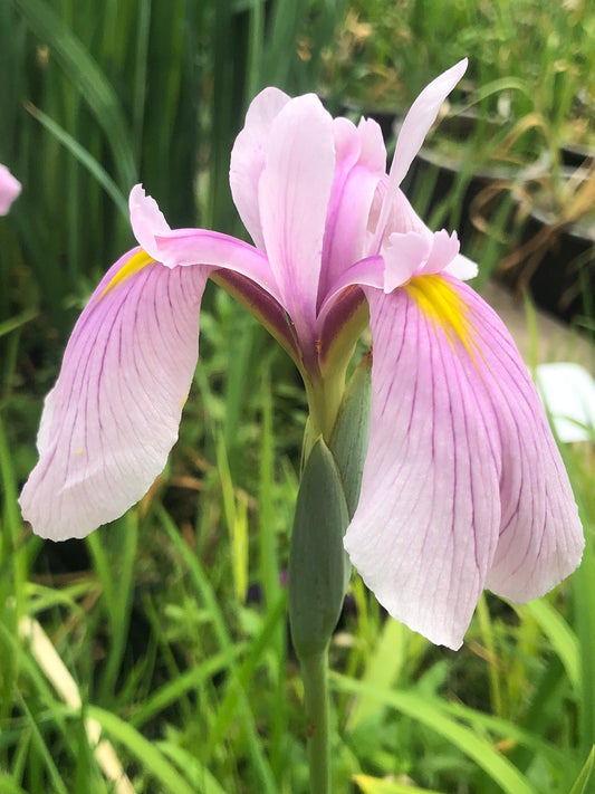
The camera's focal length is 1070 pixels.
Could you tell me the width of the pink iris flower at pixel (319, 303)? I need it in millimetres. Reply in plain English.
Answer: 131 millimeters or so.
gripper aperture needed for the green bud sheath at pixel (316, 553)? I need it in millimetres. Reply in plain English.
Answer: 12 millimeters or so.
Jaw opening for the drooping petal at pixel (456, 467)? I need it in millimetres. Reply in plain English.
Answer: Probably around 38 millimeters.
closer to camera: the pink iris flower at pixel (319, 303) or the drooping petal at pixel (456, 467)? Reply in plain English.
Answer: The nearer one is the drooping petal.
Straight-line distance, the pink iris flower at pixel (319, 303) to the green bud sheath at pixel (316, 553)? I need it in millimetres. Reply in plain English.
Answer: Approximately 57 millimeters.
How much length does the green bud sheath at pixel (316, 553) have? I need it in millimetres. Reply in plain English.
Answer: It measures roughly 49 millimeters.
